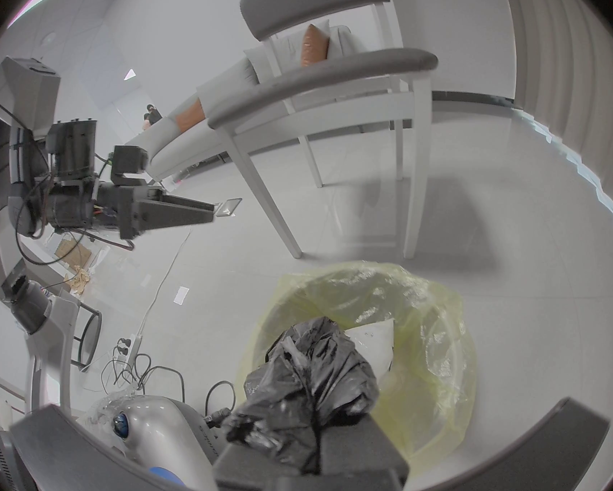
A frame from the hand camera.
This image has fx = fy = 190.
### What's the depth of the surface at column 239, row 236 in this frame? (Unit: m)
The range from the camera to the surface at column 239, row 236 is 0.775 meters.

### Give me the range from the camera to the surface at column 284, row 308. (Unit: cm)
The z-distance from the camera to the surface at column 284, row 308 is 23.2 centimeters.

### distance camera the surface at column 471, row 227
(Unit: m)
The surface at column 471, row 227 sits 0.442 meters from the camera.

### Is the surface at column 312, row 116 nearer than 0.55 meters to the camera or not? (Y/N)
Y

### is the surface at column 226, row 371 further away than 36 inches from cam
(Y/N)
N

